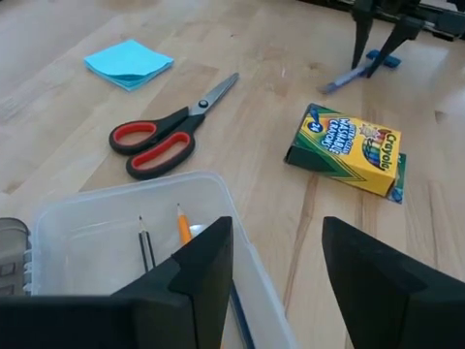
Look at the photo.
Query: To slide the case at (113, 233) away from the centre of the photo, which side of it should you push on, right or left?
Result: Right.
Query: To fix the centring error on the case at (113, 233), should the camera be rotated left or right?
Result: Left.
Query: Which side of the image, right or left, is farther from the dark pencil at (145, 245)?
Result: Right.
